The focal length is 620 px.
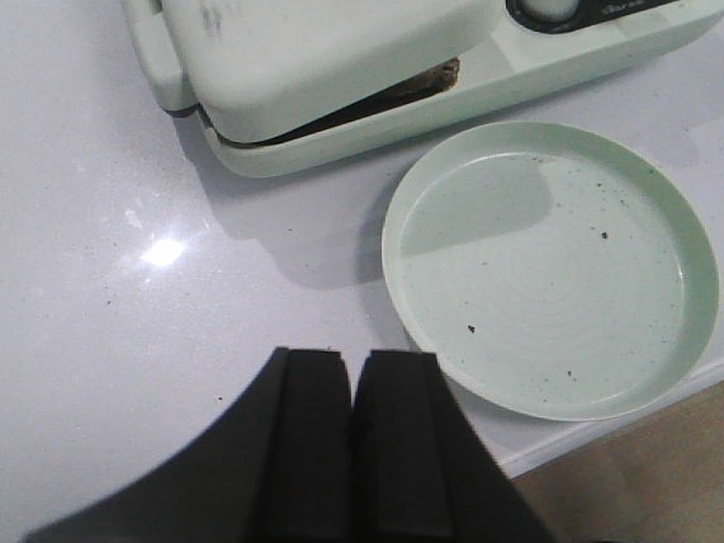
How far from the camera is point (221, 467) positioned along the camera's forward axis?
7.8 centimetres

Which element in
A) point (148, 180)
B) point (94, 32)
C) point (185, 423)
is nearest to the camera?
point (185, 423)

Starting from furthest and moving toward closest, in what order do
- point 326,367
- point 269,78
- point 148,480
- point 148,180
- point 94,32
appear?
point 94,32 → point 148,180 → point 269,78 → point 326,367 → point 148,480

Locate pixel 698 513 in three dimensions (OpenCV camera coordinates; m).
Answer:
(0.530, 0.380, 1.005)

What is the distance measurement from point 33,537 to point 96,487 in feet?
0.902

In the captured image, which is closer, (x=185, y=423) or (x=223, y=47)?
(x=223, y=47)

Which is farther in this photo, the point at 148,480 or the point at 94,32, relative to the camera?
the point at 94,32

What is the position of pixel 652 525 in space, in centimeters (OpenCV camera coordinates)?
(45.4, 39.7, 99.7)

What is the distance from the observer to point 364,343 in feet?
1.127

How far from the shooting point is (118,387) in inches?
12.97

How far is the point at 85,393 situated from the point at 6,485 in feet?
0.176

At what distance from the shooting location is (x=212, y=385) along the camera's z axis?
33.1 cm

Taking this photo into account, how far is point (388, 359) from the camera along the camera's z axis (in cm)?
11.2

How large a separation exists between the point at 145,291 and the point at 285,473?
29.5 centimetres

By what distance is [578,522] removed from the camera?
99.8cm

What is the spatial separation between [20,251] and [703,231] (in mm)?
391

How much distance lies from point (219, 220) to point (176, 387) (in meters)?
0.103

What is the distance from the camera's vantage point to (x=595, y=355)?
339 mm

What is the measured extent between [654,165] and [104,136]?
13.47 inches

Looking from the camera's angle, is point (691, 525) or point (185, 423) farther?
point (691, 525)

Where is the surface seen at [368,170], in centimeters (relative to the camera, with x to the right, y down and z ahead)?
(0.4, -6.4, 39.3)

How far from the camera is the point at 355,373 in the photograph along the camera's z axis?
33.7 centimetres

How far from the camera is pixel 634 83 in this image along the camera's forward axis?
1.409ft
